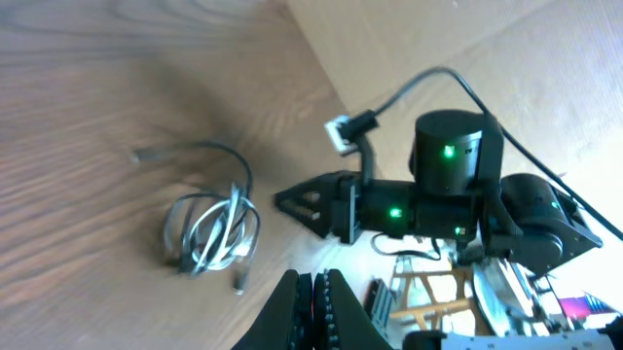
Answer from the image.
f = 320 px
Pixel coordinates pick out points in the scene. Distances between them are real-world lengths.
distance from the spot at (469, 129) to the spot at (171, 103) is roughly 38.1 cm
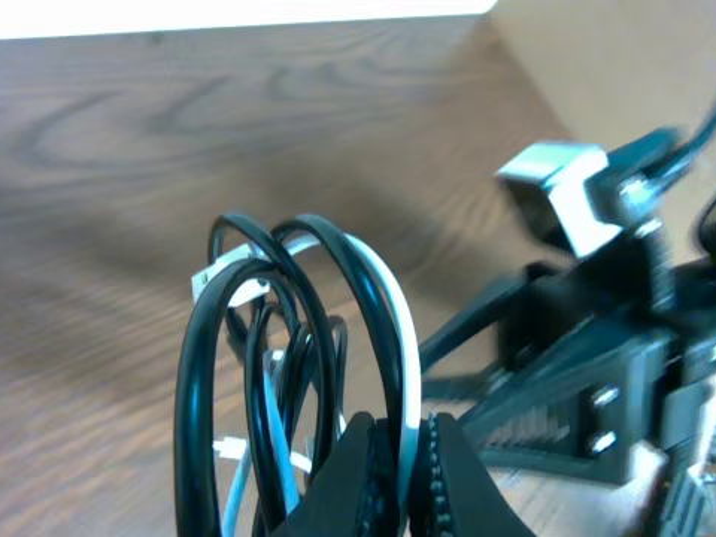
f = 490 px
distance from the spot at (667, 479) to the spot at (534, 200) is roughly 59.9 cm
